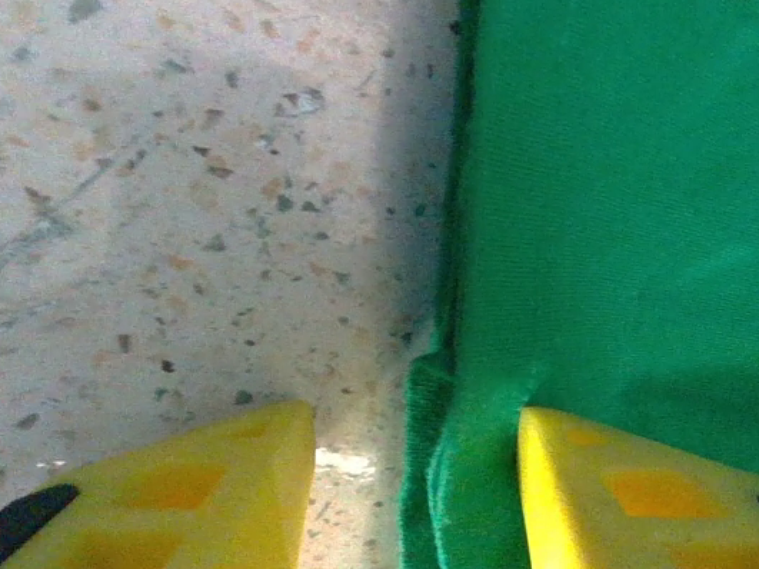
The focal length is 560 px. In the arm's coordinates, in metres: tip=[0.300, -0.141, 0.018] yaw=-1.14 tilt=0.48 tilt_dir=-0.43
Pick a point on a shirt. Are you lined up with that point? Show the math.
Shirt: pixel (665, 176)
Going straight down, the gripper lands at: (412, 431)
Gap right in the image ~ 0.052 m
Gap up in the image ~ 0.041 m
Image right, in the arm's axes = (cos(yaw), sin(yaw)) = (cos(-1.14), sin(-1.14)) = (0.418, -0.909)
Image up, in the arm's axes = (-sin(yaw), cos(yaw)) = (0.909, 0.418)
Move = gap right * image right + gap up * image up = 0.052 * (0.418, -0.909) + 0.041 * (0.909, 0.418) = (0.059, -0.030) m
Target = tip + move = (0.300, -0.141) + (0.059, -0.030) = (0.359, -0.171) m
Distance to move = sqrt(0.059**2 + (-0.030)**2) = 0.066 m
Lined up (within 0.02 m)? 0.066 >= 0.02, so no
